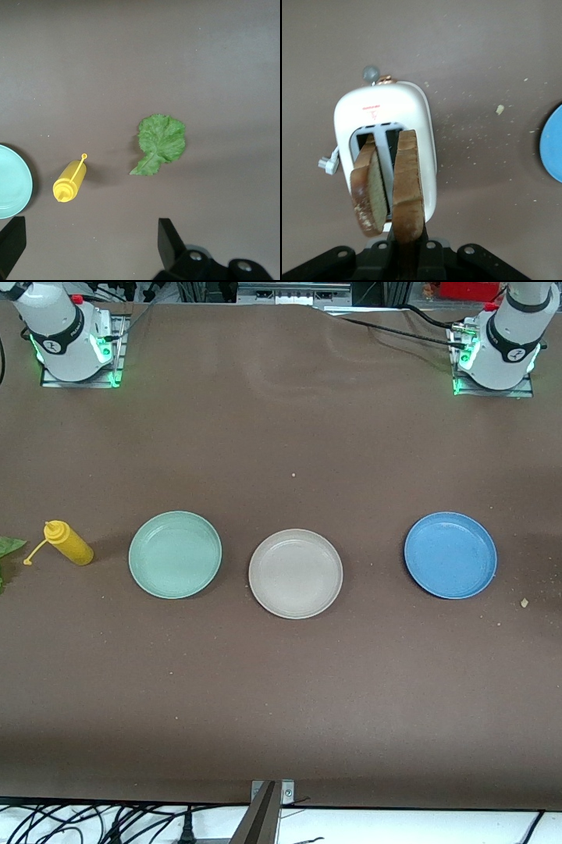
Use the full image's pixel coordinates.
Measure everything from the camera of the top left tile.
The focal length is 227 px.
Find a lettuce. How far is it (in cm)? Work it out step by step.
Location: (161, 143)
Opposite edges: (154, 173), (165, 115)
Size in pixels = sqrt((165 - 154)**2 + (173 - 115)**2) = 59 px
Real size ~ 14.2 cm
Distance = focal length * real size / size in pixels = 227 * 14.2 / 59 = 54.6 cm
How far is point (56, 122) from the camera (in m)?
0.549
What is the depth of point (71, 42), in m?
0.515
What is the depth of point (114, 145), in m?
0.554
